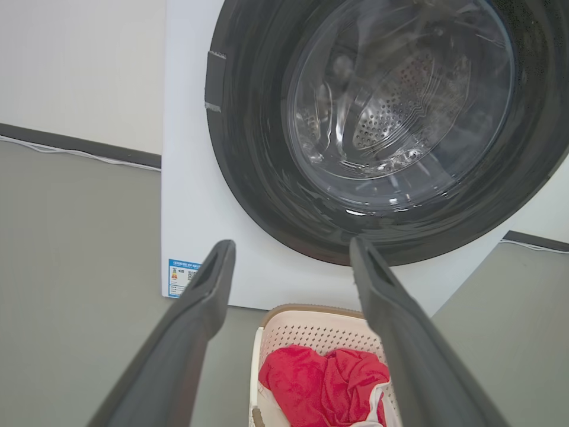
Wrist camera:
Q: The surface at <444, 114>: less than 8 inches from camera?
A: no
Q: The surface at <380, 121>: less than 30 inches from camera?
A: yes
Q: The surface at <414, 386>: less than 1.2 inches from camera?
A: no
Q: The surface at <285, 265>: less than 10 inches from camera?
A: no
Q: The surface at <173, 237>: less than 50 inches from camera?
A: yes
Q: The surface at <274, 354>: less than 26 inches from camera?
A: yes
